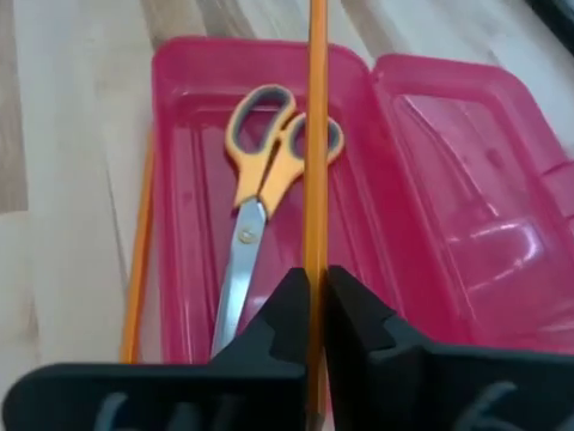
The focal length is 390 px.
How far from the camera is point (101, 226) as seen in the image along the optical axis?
0.708 feet

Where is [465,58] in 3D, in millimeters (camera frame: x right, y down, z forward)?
(183, -161, 406)

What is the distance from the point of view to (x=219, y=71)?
0.863ft

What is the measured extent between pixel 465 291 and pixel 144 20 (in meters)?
0.315

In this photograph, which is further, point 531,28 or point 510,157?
point 531,28

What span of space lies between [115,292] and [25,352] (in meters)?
0.049

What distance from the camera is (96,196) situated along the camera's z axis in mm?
223

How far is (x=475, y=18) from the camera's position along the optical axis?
0.454 meters

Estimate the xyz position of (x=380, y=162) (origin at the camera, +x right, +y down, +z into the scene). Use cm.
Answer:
(6.9, -3.9, 29.0)

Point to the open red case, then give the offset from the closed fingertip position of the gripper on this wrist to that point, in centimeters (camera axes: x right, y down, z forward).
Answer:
(480, 240), offset (13.5, -0.1, 17.8)

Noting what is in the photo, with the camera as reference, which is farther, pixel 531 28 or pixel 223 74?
pixel 531 28

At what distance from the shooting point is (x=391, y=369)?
0.055 m

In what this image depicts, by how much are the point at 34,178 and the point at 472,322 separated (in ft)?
0.931

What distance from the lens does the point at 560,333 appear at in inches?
10.43

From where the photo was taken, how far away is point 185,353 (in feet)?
0.635

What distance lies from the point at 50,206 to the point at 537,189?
1.169 ft

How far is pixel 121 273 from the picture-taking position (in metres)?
0.207

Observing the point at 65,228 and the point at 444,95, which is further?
the point at 444,95
